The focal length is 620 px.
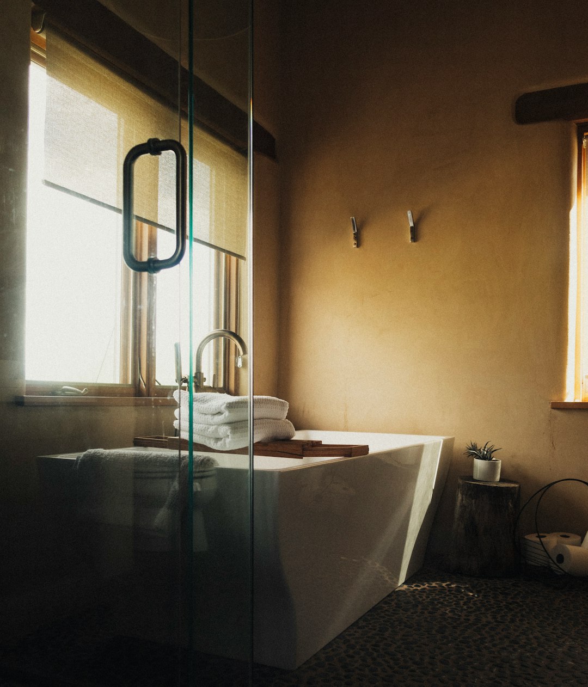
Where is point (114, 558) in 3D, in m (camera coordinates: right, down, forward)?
(-0.29, 0.35, 1.00)

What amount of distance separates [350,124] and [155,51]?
2.59m

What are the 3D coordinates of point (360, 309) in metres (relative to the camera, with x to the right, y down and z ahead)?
(0.36, -0.18, 3.34)

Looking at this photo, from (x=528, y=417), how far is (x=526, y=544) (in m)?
0.57

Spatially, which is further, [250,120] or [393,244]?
[393,244]

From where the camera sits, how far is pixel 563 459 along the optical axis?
9.32 ft

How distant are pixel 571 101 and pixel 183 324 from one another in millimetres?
2576

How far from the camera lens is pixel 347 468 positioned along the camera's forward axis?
6.23 ft

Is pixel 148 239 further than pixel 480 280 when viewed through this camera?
No

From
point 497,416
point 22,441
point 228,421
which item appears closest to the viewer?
point 22,441

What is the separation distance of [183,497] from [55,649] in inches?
11.5

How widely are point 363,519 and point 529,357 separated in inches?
53.2

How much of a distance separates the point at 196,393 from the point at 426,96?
2646mm

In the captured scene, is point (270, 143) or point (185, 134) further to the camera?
point (270, 143)

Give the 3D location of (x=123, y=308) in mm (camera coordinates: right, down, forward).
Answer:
(-277, -57, 1007)

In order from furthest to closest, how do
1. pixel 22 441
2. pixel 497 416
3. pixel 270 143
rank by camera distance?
pixel 270 143 → pixel 497 416 → pixel 22 441

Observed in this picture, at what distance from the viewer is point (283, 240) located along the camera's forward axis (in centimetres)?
361

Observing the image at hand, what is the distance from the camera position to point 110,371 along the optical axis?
0.99 meters

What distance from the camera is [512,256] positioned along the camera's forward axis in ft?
9.83

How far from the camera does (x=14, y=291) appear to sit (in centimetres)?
92

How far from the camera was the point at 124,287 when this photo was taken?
39.7 inches

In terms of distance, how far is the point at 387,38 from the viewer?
3.38 m

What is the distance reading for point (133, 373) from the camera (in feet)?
3.30
